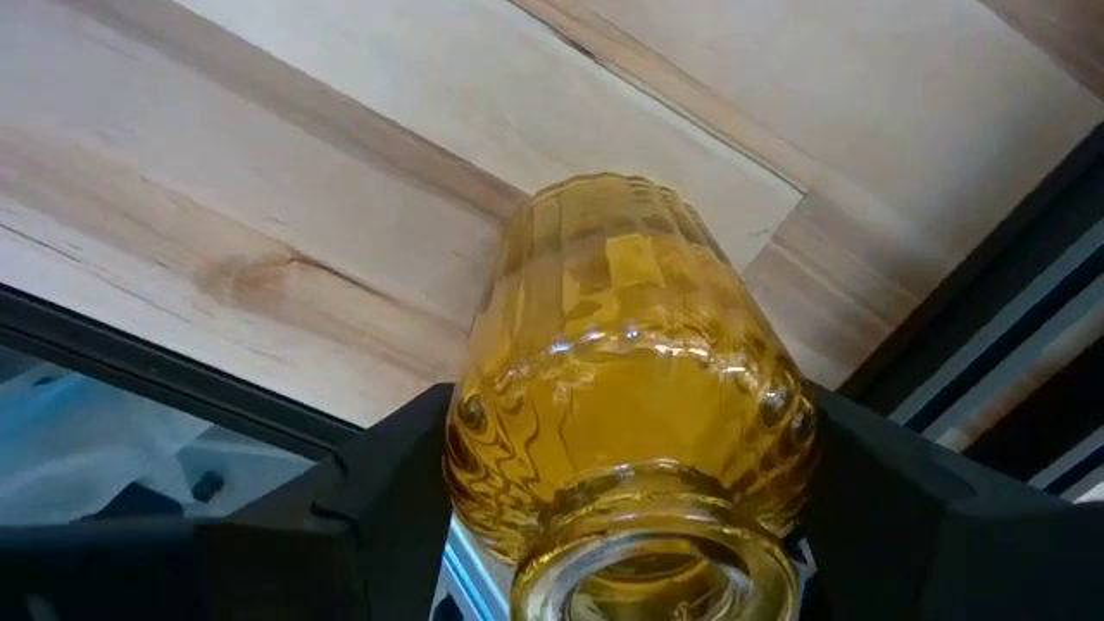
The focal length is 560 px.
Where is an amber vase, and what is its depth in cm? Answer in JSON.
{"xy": [630, 380], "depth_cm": 7.4}
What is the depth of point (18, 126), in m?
0.131
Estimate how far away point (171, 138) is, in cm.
13.3
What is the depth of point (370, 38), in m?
0.123
